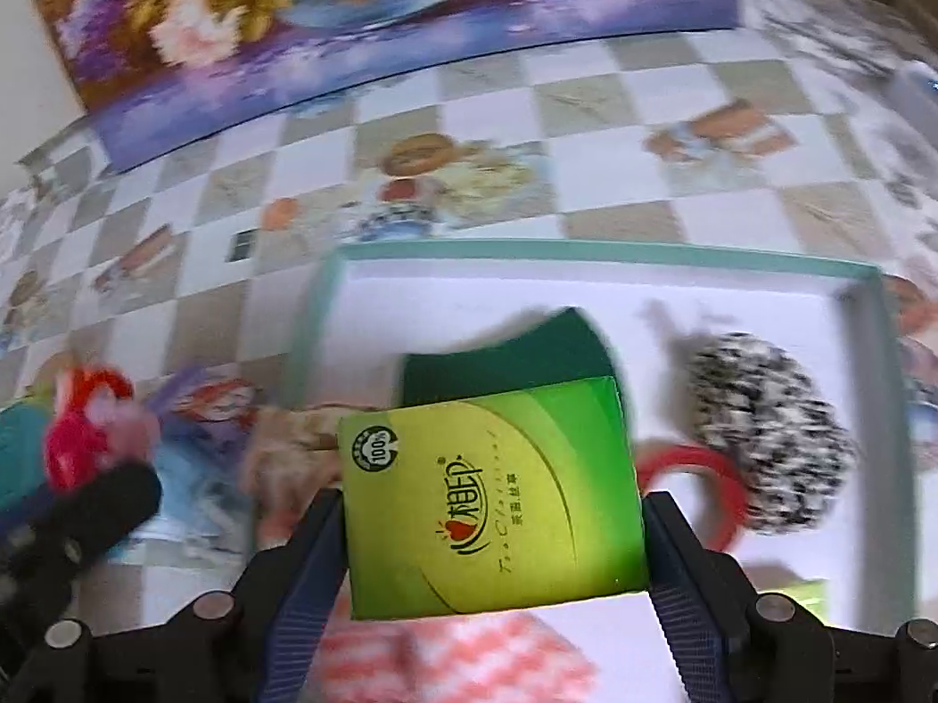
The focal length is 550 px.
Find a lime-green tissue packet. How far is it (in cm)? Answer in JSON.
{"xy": [505, 499], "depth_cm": 10.5}
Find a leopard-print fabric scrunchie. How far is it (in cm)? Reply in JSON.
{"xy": [762, 411], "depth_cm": 19.5}
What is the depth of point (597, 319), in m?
0.269
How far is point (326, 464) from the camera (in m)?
0.223
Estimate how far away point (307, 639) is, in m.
0.084
